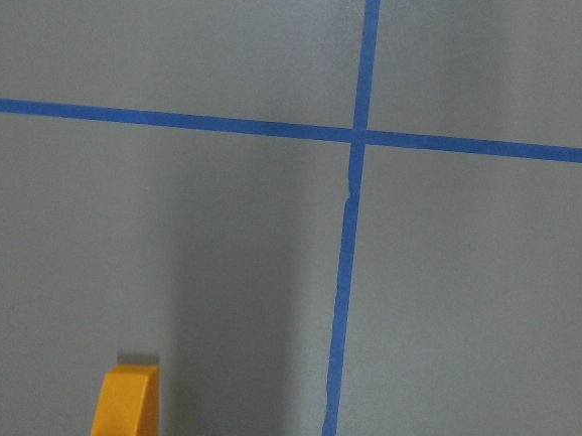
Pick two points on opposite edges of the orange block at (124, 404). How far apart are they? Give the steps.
Actual size ~ 4.0 cm
Edge pixels: (98, 404), (158, 404)
Size in pixels = 158 - 98 = 60 px
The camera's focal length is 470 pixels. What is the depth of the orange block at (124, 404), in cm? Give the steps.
Depth = focal length * actual size / size in pixels = 470 * 4.0 / 60 = 31.3 cm
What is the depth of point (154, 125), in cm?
33.7
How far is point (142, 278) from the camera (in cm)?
33.8
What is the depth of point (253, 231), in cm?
33.3
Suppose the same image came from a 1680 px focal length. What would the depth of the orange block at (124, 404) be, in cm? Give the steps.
Depth = focal length * actual size / size in pixels = 1680 * 4.0 / 60 = 112.0 cm
